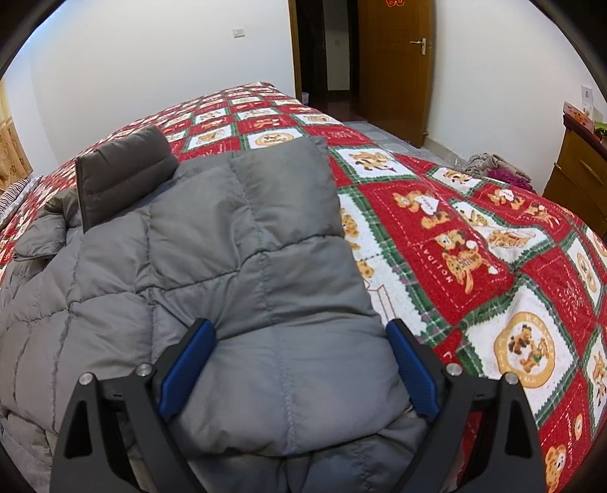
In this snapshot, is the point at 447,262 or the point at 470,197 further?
the point at 470,197

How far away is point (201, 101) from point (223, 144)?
0.609 m

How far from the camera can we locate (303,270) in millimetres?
107

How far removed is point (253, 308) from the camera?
0.102m

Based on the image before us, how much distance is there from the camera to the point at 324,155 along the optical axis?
0.155 metres

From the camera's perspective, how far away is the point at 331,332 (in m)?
0.093

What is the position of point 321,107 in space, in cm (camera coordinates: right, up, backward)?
(31.4, 198.2, -254.8)

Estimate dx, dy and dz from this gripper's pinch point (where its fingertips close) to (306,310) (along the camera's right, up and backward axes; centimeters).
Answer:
(0.3, 1.5, 2.9)

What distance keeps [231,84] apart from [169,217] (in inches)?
82.77

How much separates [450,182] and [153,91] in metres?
2.192

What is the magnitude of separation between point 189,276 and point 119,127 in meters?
2.303

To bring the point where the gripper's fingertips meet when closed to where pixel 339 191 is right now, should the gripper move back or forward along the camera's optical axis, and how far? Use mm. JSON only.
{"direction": "forward", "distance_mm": 74}

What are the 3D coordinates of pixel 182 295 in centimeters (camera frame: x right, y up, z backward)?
(-5.8, -1.8, -10.7)

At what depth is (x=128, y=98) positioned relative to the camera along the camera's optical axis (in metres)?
1.217

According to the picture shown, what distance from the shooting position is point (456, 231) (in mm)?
159

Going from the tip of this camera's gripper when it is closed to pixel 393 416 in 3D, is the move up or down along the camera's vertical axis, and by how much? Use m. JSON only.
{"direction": "down", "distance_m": 0.022}

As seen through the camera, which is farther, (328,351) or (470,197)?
(470,197)

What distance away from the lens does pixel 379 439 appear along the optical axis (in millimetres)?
64

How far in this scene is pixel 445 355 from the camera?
9.8cm

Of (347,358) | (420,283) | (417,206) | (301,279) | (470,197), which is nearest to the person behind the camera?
(347,358)

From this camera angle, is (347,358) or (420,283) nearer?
(347,358)

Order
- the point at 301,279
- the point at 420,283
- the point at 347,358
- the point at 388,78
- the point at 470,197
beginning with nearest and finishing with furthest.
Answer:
the point at 347,358
the point at 301,279
the point at 420,283
the point at 470,197
the point at 388,78

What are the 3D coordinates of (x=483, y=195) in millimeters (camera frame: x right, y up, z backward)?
(264, 91, -242)

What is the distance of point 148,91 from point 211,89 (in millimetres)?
572

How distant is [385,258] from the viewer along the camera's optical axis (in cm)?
14.9

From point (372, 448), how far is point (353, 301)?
0.065m

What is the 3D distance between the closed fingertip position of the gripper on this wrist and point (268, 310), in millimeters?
35
